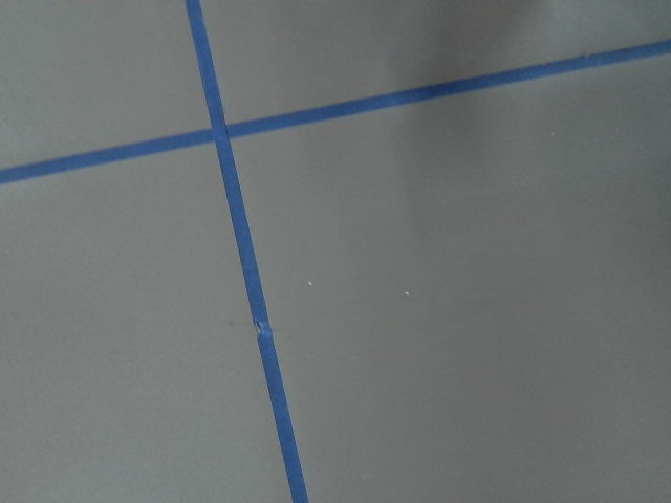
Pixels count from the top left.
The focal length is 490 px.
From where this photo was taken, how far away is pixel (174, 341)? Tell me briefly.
Looks like 0.320 metres.
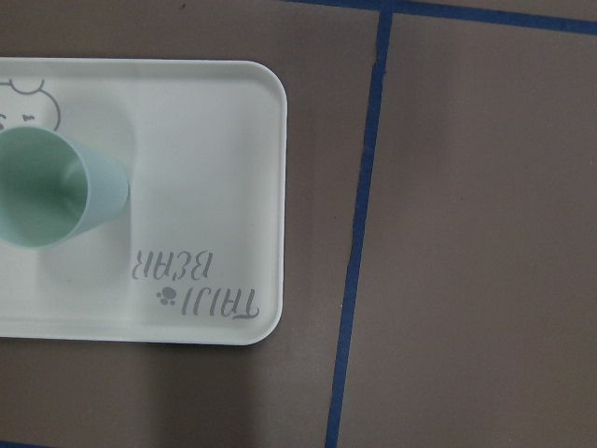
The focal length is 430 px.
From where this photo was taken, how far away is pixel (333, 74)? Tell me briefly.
Looks like 0.338 metres.
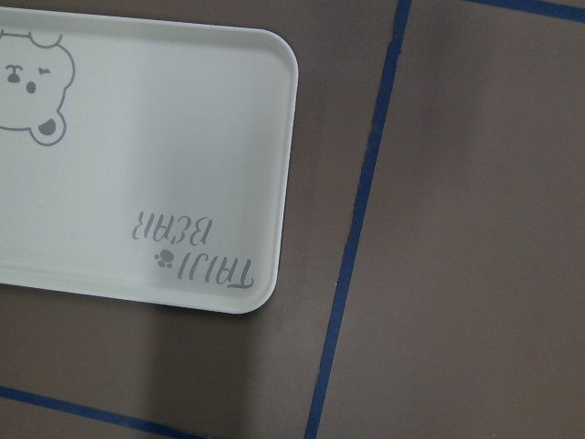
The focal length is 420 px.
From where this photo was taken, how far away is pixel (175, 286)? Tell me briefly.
Looks like 0.352 metres.
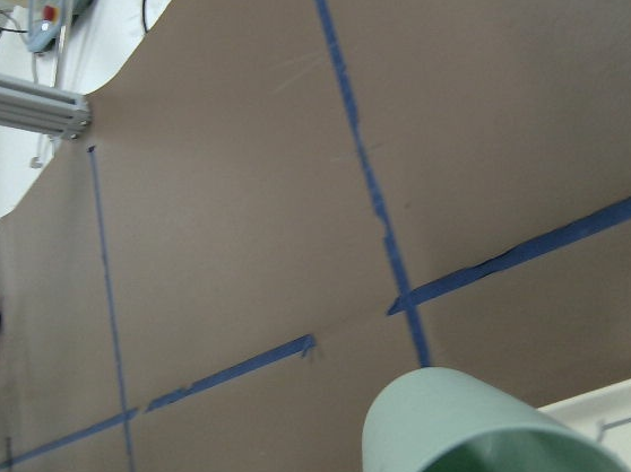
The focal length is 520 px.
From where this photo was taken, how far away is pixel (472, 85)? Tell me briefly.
Looks like 0.310 metres.
